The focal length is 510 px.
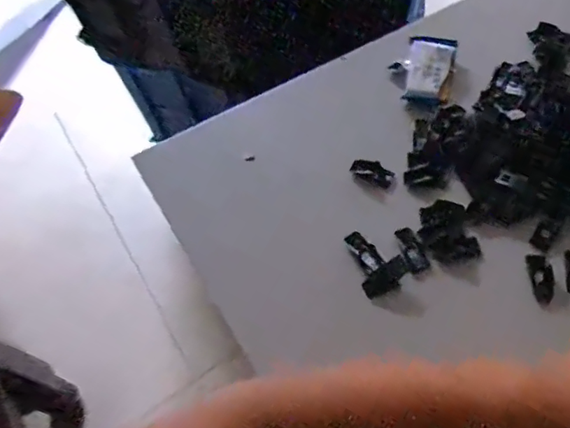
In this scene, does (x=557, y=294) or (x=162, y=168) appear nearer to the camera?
(x=557, y=294)

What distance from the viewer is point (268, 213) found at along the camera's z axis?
49.4 cm

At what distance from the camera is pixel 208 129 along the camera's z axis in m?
0.510

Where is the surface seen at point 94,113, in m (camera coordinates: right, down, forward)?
(-0.453, -0.252, 1.406)

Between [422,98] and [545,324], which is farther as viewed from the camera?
[422,98]

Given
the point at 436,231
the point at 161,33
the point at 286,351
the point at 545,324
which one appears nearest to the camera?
the point at 545,324

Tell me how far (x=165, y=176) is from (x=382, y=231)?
0.202 metres

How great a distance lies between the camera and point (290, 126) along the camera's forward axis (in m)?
0.502

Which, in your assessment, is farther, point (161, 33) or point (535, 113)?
point (161, 33)

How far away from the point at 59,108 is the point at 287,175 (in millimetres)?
1016

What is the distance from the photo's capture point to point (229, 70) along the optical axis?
928 mm

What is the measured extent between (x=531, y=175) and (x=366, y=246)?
6.27 inches

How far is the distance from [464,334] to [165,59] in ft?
2.195

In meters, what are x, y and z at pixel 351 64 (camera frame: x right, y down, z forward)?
(0.067, -0.152, 0.516)

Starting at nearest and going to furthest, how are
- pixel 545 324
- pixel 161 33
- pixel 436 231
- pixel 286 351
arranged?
pixel 545 324
pixel 436 231
pixel 286 351
pixel 161 33

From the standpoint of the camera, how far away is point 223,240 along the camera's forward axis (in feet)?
1.638

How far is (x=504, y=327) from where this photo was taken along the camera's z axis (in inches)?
15.17

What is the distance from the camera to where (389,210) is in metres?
0.447

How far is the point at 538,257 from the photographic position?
0.394 meters

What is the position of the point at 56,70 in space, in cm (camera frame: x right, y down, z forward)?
(-49.4, -32.4, 128.8)

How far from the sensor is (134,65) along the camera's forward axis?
0.876 m

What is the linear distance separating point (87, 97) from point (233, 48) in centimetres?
60.7

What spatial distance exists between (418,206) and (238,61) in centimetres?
57.4
